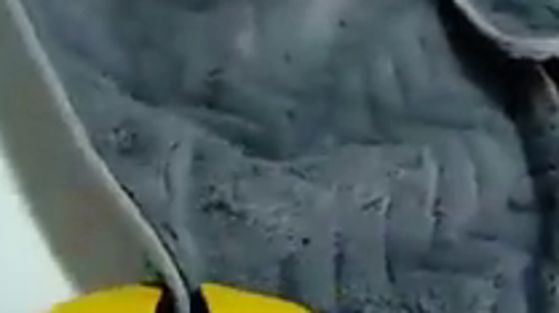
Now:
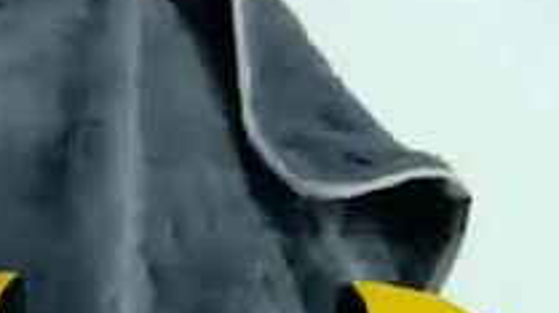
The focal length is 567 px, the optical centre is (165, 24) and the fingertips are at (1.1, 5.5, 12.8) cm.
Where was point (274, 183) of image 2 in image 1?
[486, 46]
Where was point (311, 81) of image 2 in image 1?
out of view
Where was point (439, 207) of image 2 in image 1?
out of view
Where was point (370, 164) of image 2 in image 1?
out of view
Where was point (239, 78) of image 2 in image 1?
out of view
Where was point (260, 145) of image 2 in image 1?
[469, 10]
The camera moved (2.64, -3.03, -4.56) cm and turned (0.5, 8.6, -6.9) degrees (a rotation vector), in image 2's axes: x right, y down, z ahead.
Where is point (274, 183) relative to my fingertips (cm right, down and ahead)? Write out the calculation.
Same point in image 1: (486, 46)
Lens distortion: too large to triangulate
Depth by eye ≈ 23.7 cm
Right of the camera ≈ 4.7 cm
Down from the camera ≈ 6.9 cm
Offset = (right, down, depth) − fingertips = (4.7, 6.9, 23.7) − (1.1, 5.5, 12.8) = (3.6, 1.4, 10.9) cm
Between the fingers? no
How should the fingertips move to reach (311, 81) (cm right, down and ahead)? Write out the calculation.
Same point in image 1: out of view, so can't triangulate
Depth by eye ≈ 27.7 cm
Right of the camera ≈ 7.3 cm
Down from the camera ≈ 2.9 cm
Offset = (right, down, depth) − fingertips = (7.3, 2.9, 27.7) − (1.1, 5.5, 12.8) = (6.2, -2.6, 14.9) cm
Between the fingers? no
